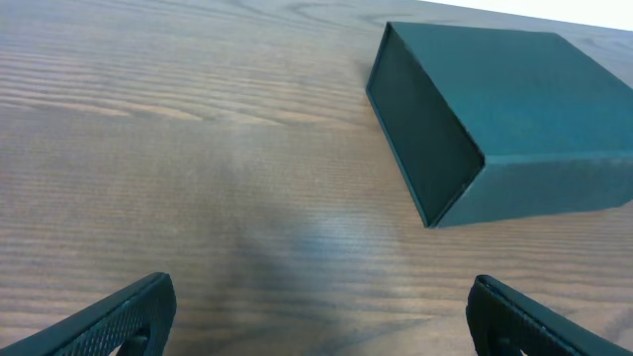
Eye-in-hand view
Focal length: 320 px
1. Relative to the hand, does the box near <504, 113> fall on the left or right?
right
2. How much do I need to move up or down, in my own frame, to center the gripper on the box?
up 1.3 cm
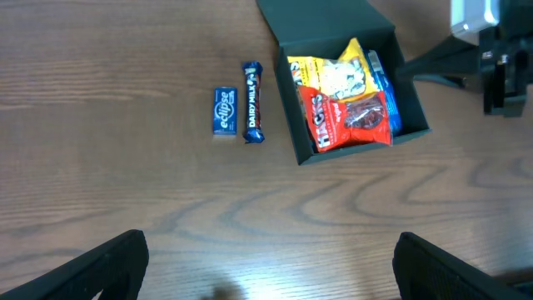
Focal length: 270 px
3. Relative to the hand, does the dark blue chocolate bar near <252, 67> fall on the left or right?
left
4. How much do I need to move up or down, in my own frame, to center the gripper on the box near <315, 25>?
up 6.1 cm
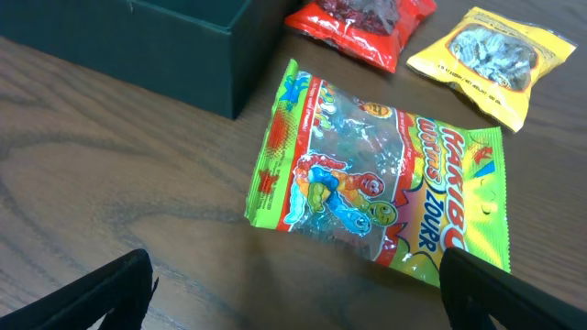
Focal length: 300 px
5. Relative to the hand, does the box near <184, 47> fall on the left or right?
left
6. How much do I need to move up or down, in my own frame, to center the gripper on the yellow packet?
up 4.6 cm
